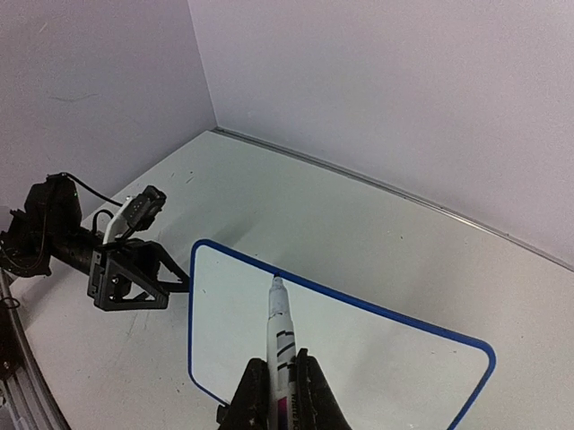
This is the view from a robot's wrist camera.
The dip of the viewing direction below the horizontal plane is 44 degrees.
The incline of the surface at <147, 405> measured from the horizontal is 0 degrees.
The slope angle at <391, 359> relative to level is 58 degrees.
